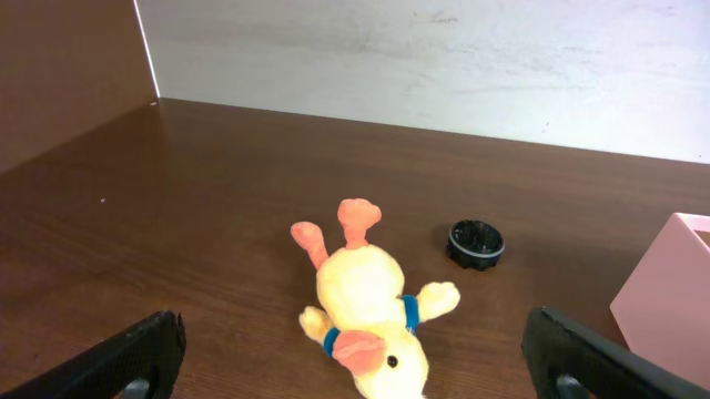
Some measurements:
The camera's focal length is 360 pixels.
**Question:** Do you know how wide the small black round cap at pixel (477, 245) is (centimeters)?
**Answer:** Roughly 5 centimeters.

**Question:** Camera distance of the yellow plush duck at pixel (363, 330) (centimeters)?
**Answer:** Estimated at 24 centimeters.

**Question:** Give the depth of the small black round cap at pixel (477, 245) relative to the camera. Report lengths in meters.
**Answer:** Around 0.35 meters.

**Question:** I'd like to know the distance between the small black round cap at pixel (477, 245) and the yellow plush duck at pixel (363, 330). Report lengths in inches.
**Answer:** I'd say 7 inches.

